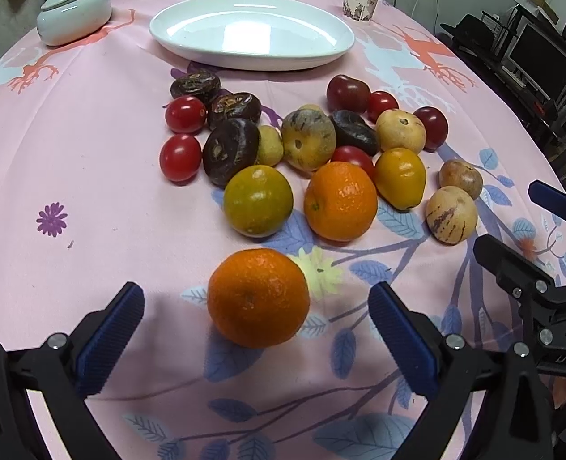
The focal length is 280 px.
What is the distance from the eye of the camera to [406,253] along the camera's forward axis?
0.563 feet

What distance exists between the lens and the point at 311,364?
0.13 m

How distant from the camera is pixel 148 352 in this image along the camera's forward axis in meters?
0.12

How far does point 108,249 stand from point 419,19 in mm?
1489

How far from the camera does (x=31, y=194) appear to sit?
14.0 cm

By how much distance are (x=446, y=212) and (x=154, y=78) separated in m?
0.28

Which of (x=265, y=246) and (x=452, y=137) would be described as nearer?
(x=265, y=246)

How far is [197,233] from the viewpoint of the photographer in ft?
0.51

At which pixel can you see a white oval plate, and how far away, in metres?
(250,30), 0.292 metres

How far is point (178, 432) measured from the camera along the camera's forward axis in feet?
0.33

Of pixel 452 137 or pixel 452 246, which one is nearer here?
pixel 452 246

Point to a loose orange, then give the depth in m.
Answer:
(258, 296), 0.108 m

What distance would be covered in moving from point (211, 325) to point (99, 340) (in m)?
0.07

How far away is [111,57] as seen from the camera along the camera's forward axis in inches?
9.02

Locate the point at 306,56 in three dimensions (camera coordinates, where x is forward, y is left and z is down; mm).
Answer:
(214, -25, -157)

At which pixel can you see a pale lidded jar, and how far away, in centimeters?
(74,12), 21.6 centimeters

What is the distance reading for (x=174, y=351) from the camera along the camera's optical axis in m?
0.12

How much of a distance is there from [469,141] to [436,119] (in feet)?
0.29

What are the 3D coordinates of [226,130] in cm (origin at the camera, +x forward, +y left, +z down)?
(15.8, 3.4, -6.1)

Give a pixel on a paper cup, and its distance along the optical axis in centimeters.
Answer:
(361, 3), 33.4 centimeters
